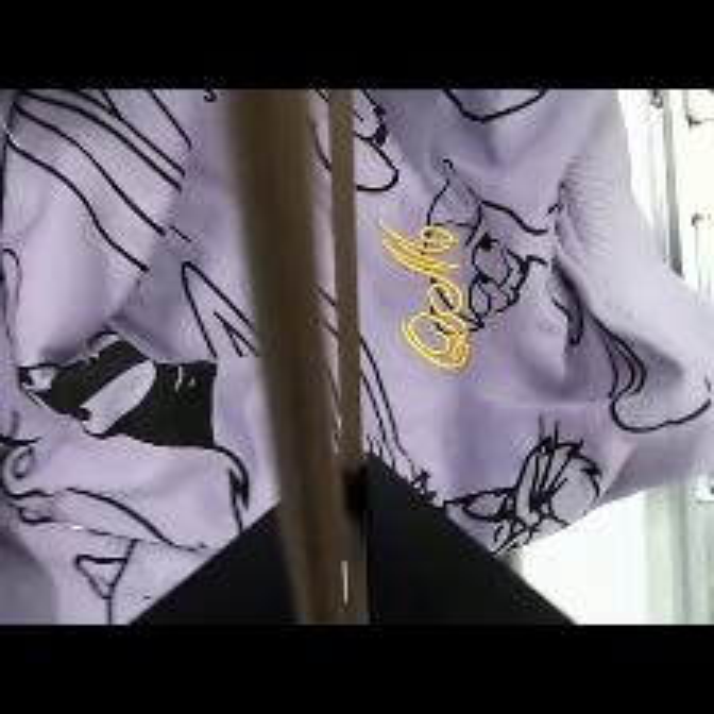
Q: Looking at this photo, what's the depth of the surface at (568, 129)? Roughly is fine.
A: Somewhere near 0.26 m.
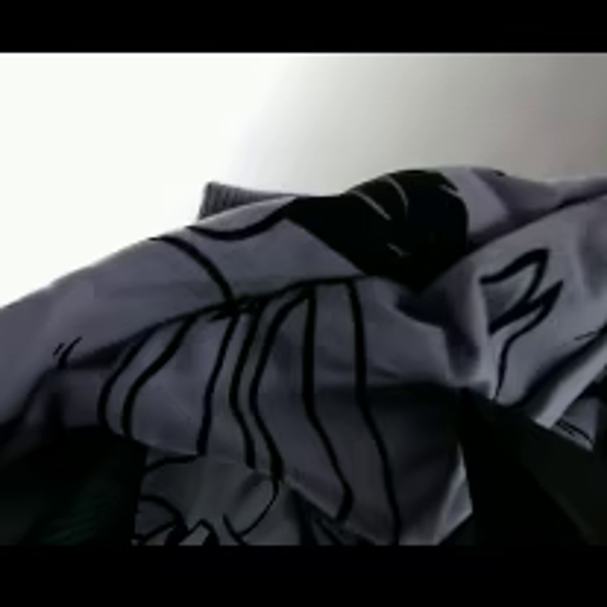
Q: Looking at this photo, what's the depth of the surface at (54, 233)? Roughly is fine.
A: Somewhere near 0.16 m.
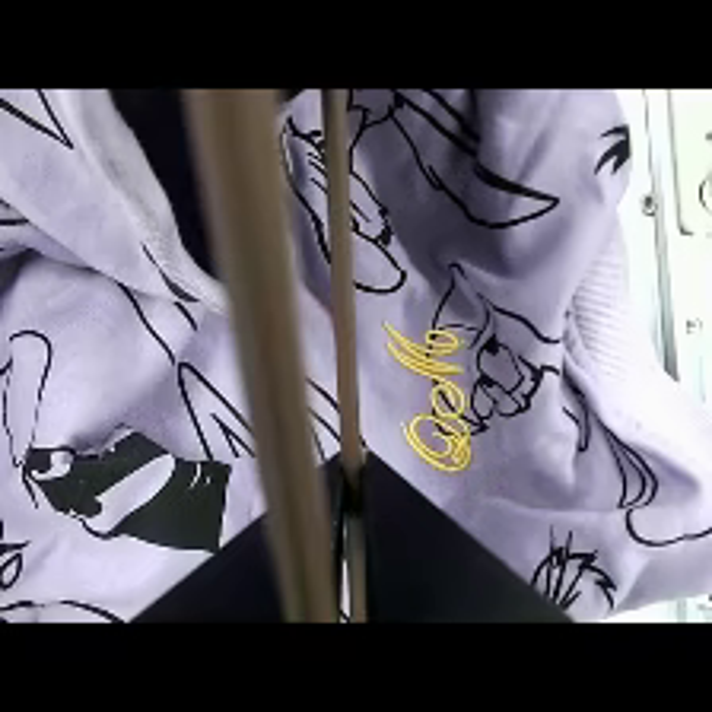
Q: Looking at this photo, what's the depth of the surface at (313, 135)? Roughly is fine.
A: Somewhere near 0.29 m.
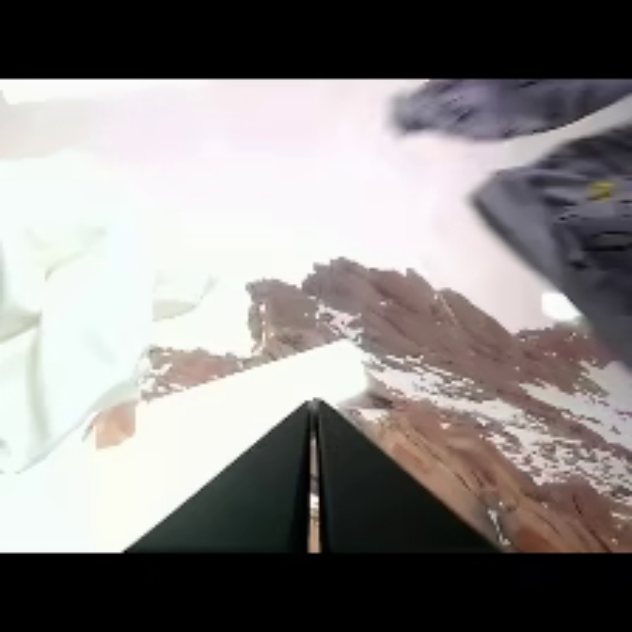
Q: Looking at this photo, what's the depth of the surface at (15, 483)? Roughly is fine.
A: Somewhere near 0.59 m.
